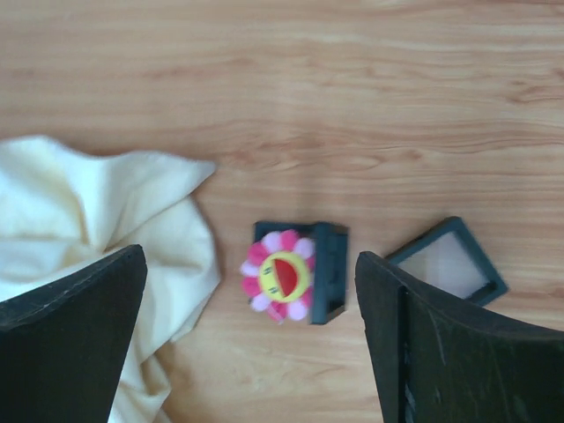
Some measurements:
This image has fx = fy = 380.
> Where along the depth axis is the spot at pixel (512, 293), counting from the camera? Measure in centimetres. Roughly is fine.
I'd estimate 32 cm.
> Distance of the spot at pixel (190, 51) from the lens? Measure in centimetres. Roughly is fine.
34 cm.
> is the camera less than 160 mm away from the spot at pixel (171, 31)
No.
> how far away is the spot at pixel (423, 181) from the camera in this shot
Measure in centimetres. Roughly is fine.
It's about 33 cm away.
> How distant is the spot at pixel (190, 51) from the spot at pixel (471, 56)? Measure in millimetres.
About 250 mm apart.
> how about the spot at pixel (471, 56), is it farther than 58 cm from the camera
No.
